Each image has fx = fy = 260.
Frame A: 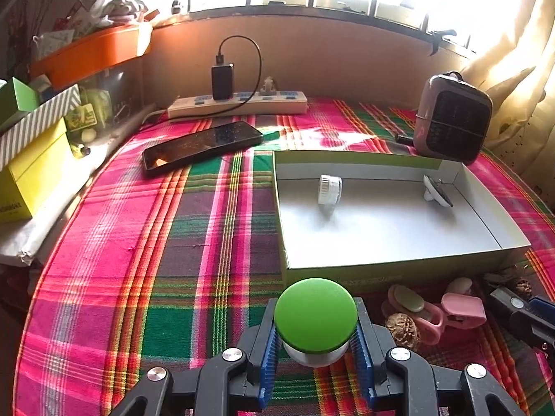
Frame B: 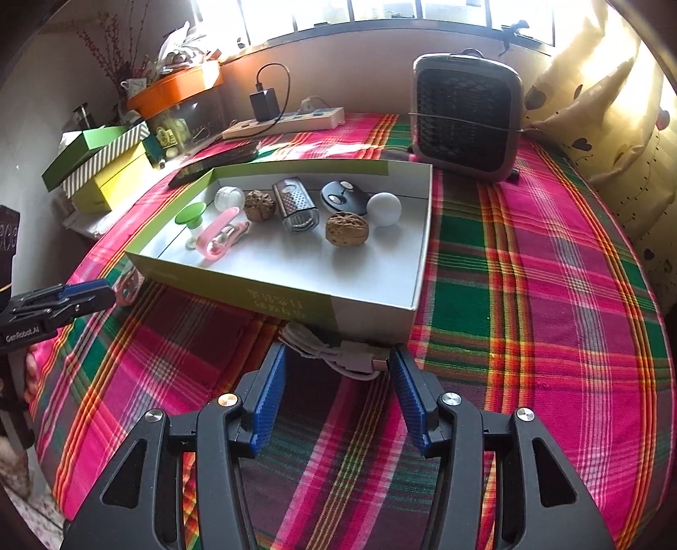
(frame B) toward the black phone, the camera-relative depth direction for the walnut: farther
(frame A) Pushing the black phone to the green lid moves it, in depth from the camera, closer
